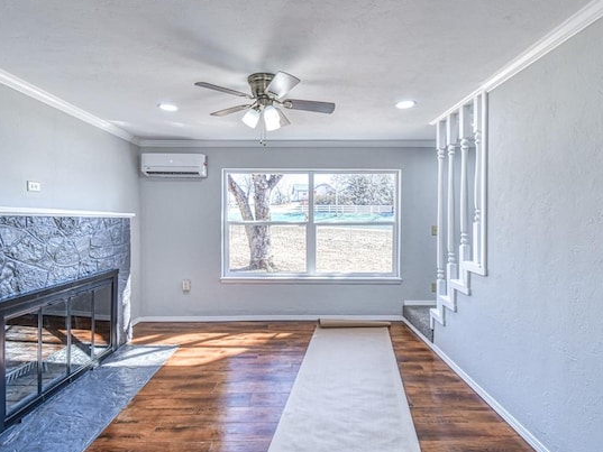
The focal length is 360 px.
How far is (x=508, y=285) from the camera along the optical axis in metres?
2.35

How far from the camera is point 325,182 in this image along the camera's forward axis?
462 cm

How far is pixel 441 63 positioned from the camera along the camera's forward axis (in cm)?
222

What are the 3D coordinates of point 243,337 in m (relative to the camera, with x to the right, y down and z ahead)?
(-0.64, 1.21, 3.95)

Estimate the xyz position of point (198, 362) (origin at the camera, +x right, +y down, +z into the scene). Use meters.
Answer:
(-0.94, 1.24, 3.28)

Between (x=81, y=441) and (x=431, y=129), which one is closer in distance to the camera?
(x=81, y=441)

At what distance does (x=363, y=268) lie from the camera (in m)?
4.66

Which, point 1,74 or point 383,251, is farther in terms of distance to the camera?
point 383,251

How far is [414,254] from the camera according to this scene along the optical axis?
4.53 m

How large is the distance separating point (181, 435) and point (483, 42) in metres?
2.87

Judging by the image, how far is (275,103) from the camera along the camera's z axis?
2.63m

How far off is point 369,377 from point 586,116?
2.32 m

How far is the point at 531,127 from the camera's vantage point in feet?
6.94

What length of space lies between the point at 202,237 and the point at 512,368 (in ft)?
11.4

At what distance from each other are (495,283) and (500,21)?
1.62 m

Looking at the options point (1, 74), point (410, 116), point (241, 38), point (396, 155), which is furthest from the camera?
point (396, 155)

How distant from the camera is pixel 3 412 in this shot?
2.17 metres

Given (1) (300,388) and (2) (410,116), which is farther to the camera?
(2) (410,116)

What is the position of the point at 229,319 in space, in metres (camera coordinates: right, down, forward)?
(-0.91, 1.17, 4.55)

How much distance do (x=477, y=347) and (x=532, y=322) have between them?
2.33 feet

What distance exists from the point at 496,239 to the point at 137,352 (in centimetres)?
331

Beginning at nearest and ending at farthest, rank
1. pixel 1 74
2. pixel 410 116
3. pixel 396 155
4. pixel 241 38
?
pixel 241 38
pixel 1 74
pixel 410 116
pixel 396 155

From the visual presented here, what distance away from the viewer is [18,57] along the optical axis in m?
2.13
